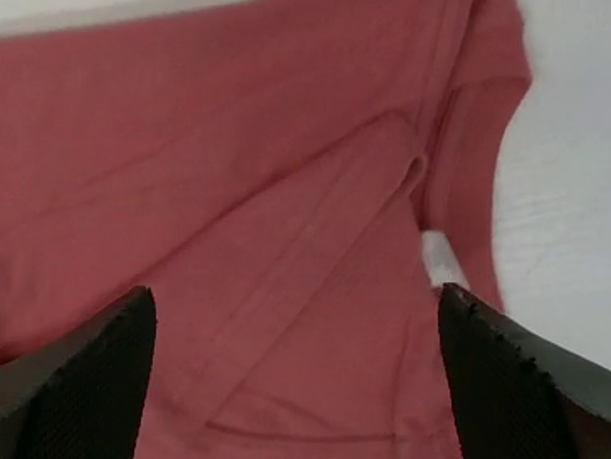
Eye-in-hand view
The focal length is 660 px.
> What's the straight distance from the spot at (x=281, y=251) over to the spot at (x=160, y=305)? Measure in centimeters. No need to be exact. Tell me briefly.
About 6cm apart.
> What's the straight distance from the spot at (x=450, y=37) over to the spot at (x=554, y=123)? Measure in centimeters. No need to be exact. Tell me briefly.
About 6cm apart.
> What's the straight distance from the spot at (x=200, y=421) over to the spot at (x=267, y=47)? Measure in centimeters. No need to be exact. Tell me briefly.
About 18cm apart.
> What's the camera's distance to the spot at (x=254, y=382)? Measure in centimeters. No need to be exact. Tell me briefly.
The depth is 31cm.
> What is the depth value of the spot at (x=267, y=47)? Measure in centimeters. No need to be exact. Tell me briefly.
Approximately 26cm.
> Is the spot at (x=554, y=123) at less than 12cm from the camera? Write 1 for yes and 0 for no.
0
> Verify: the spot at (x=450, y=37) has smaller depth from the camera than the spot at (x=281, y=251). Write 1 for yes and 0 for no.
1
